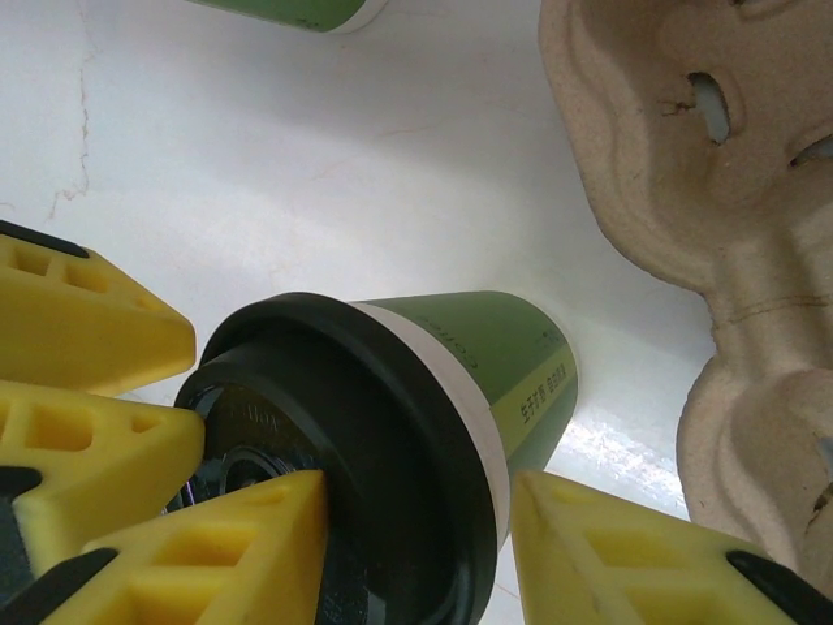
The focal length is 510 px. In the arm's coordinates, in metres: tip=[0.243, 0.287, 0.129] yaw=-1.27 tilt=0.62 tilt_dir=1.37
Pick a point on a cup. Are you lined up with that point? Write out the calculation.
Cup: at (483, 352)
Going straight down, the gripper lands at: (439, 480)
Gap right in the image ≈ -0.010 m (measured in the arm's xy plane; from this camera angle, the point appears right of the landing spot)
Gap up in the image ≈ 0.016 m
Image right, in the arm's axes = (cos(yaw), sin(yaw)) = (cos(-1.27), sin(-1.27)) = (0.296, -0.955)
Image up, in the arm's axes = (-sin(yaw), cos(yaw)) = (0.955, 0.296)
Move = gap right × image right + gap up × image up = -0.010 × (0.296, -0.955) + 0.016 × (0.955, 0.296) = (0.012, 0.014) m
Target = tip + move = (0.243, 0.287) + (0.012, 0.014) = (0.255, 0.301) m
Length of the move = √(0.012² + 0.014²) = 0.018 m
Lined up (within 0.02 m)? 0.018 < 0.02, so yes
